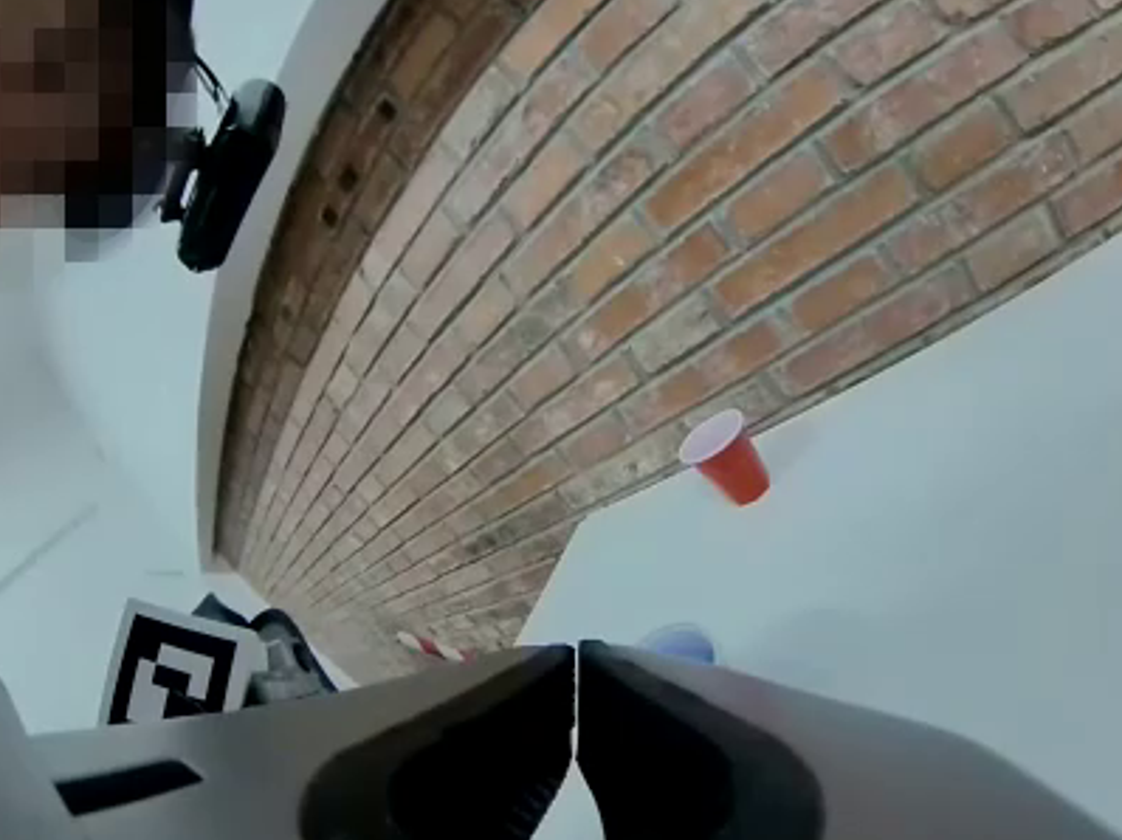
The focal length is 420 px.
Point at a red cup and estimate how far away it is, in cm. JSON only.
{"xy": [720, 452], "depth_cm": 38.4}
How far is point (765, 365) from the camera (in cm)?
47.4
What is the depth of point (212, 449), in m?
1.02
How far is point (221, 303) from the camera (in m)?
0.60
